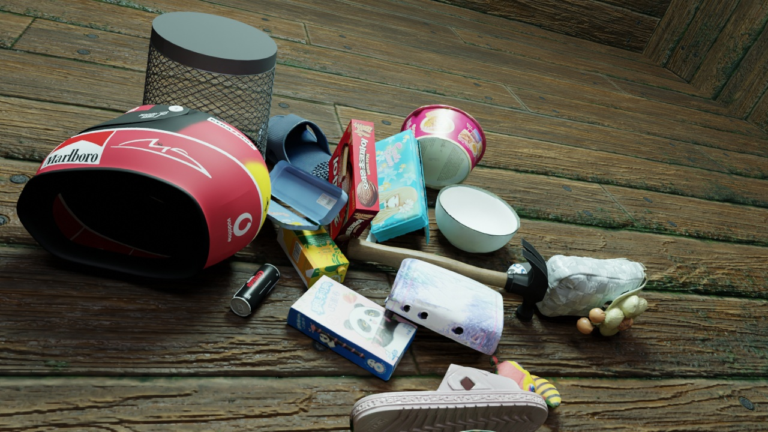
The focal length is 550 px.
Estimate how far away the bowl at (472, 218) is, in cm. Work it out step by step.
Edge pixels: (435, 218), (519, 218)
True size ≈ 15.1 cm
Apparent size = 519 − 435 = 84 px
Depth = focal length × true size ÷ apparent size = 550 × 15.1 ÷ 84 = 98.9 cm
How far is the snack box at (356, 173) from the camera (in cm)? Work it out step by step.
Edge pixels: (352, 119), (354, 238)
True size ≈ 18.7 cm
Apparent size = √((354 − 352)² + (238 − 119)²) = 119 px
Depth = focal length × true size ÷ apparent size = 550 × 18.7 ÷ 119 = 86.4 cm
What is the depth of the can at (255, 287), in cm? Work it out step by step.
Edge pixels: (276, 268), (234, 313)
True size ≈ 8.2 cm
Apparent size = √((276 − 234)² + (313 − 268)²) = 62 px
Depth = focal length × true size ÷ apparent size = 550 × 8.2 ÷ 62 = 72.7 cm
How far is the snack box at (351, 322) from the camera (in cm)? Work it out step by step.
Edge pixels: (301, 296), (403, 355)
True size ≈ 15.7 cm
Apparent size = √((403 − 301)² + (355 − 296)²) = 118 px
Depth = focal length × true size ÷ apparent size = 550 × 15.7 ÷ 118 = 73.2 cm
